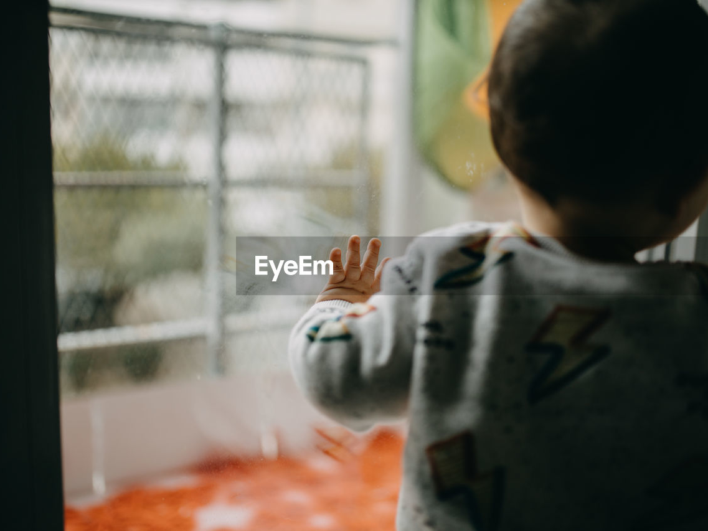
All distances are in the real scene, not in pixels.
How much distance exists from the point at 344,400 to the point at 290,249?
29 cm

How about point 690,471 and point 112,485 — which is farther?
point 112,485

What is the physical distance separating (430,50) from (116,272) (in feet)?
3.10

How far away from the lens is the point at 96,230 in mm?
1334

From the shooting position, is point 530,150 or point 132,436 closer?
point 530,150

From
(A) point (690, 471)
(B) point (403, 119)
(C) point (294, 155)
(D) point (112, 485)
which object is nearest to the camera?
(A) point (690, 471)

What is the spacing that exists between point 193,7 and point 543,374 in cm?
77

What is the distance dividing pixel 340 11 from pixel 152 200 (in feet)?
2.26

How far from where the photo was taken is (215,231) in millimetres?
1050

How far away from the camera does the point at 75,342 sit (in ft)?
3.59

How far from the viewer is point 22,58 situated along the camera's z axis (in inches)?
18.4

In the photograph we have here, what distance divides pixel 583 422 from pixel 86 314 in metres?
0.99

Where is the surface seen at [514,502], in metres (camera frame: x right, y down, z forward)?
(0.13, 0.19, 0.45)

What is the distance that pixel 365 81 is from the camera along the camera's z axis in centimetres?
110

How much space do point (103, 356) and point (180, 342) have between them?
0.17 meters

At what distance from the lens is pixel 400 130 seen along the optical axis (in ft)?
2.67

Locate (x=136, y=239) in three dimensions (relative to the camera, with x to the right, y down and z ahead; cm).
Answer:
(-57, -7, 149)

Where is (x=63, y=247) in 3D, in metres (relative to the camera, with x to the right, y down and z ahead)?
(-0.55, -0.03, 1.08)

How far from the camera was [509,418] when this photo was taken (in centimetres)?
44

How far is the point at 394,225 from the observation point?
784mm

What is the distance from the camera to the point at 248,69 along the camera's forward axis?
1.31 metres

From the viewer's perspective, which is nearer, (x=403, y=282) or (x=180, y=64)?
(x=403, y=282)

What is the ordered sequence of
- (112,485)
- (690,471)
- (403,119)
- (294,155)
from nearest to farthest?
(690,471)
(403,119)
(112,485)
(294,155)
